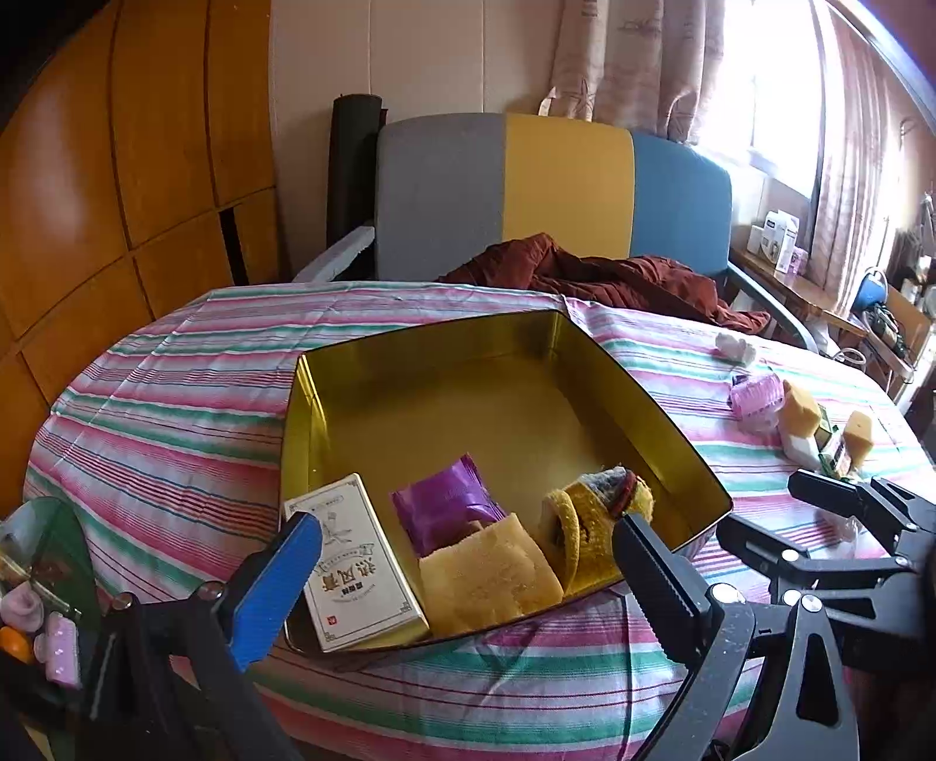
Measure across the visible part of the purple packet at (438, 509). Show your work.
True span ≈ 5.8 cm
Endpoints: (403, 528), (484, 486)
Apparent span = √((484 - 403)² + (528 - 486)²) = 91 px
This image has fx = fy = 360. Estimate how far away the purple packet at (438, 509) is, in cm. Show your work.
Depth = focal length · true span / apparent span = 360 · 5.8 / 91 = 22.9 cm
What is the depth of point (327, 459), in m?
0.28
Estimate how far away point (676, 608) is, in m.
0.07
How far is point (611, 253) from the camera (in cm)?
91.1
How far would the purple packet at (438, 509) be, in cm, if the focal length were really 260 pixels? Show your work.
Depth = focal length · true span / apparent span = 260 · 5.8 / 91 = 16.6 cm
